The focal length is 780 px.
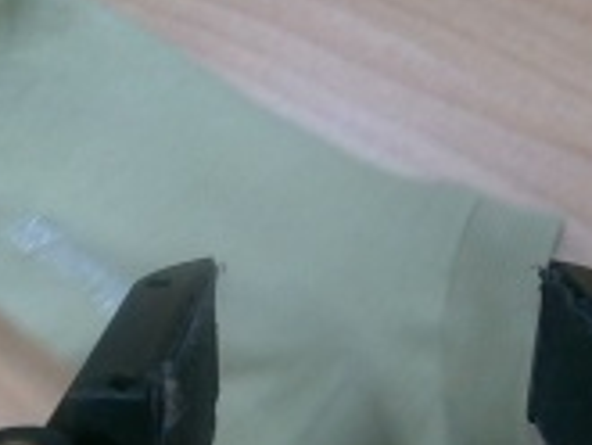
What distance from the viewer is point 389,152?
0.177 meters

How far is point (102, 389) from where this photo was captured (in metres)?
0.071

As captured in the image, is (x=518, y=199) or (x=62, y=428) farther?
(x=518, y=199)

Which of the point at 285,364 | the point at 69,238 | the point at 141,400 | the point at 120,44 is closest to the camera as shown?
the point at 141,400

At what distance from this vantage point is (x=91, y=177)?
0.184m

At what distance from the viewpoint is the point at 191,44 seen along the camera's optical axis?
20.0cm

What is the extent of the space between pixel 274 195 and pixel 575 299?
0.304 ft

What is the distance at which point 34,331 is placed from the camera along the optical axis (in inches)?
6.55

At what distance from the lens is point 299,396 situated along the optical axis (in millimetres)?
152

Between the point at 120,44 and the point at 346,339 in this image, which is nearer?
the point at 346,339

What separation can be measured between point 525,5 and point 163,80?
0.293ft

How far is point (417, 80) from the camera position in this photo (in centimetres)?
18.5

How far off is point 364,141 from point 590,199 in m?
0.050

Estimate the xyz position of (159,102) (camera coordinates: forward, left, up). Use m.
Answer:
(0.192, 0.033, 0.029)

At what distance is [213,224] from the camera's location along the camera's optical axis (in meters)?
0.173

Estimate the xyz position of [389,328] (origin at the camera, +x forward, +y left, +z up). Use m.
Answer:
(0.156, -0.019, -0.021)

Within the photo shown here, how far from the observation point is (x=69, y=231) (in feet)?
0.583

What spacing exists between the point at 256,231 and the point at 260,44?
2.05 inches

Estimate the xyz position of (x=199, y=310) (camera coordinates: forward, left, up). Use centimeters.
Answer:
(9.3, 1.2, -1.1)

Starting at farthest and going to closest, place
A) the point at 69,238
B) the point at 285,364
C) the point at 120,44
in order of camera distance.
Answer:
the point at 120,44
the point at 69,238
the point at 285,364

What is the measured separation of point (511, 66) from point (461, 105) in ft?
0.052

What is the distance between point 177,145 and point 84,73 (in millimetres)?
35
